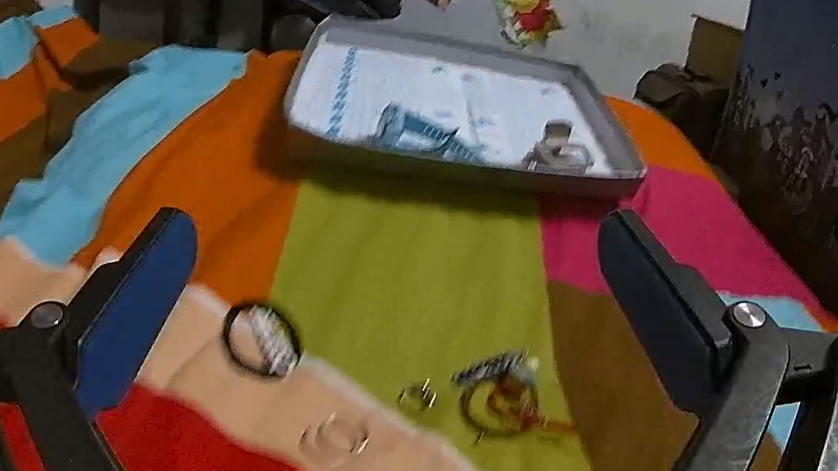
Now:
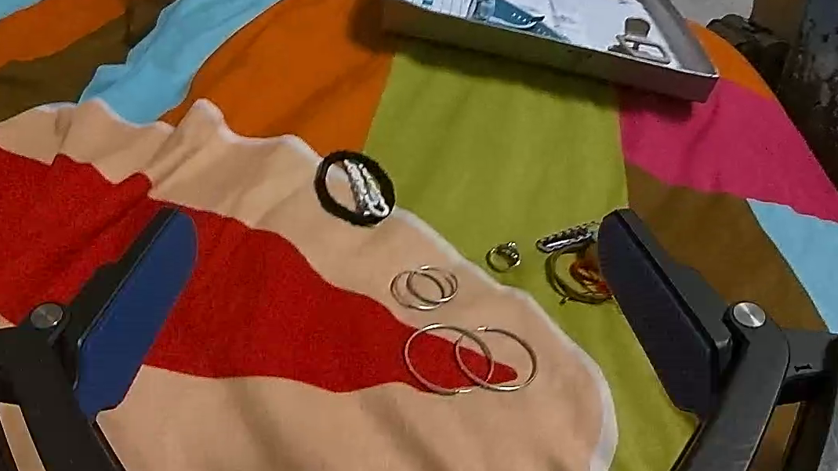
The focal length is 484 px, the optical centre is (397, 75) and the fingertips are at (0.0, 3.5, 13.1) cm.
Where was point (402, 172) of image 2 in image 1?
[311, 316]
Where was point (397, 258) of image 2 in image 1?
[306, 411]
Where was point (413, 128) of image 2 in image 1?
[321, 266]
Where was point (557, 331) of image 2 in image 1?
out of view
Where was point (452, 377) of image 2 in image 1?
out of view
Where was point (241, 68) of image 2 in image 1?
[149, 201]
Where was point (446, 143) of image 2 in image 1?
[355, 280]
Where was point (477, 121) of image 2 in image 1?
[387, 253]
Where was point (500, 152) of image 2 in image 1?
[412, 284]
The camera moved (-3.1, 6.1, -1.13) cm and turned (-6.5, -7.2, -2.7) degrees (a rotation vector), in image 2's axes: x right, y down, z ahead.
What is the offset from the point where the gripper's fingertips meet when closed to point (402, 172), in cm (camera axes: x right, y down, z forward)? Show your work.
In image 1: (311, 316)
Lens distortion: too large to triangulate
Estimated depth ≈ 33.2 cm
Right of the camera = (x - centre x) · depth / focal length = (402 - 397) · 33.2 / 484 = 0.3 cm
Down from the camera = (y - centre y) · depth / focal length = (172 - 75) · 33.2 / 484 = 6.7 cm
Offset = (right, down, depth) - fingertips = (0.3, 6.7, 33.2) - (0.0, 3.5, 13.1) = (0.3, 3.2, 20.1) cm
Would closing now pinch that exact spot? no
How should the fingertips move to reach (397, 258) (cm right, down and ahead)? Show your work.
In image 1: (306, 411)
Lens distortion: too large to triangulate
Estimated depth ≈ 27.0 cm
Right of the camera ≈ 0.0 cm
Down from the camera ≈ 10.8 cm
Offset = (right, down, depth) - fingertips = (0.0, 10.8, 27.0) - (0.0, 3.5, 13.1) = (0.0, 7.3, 13.9) cm
Would closing now pinch that exact spot? no
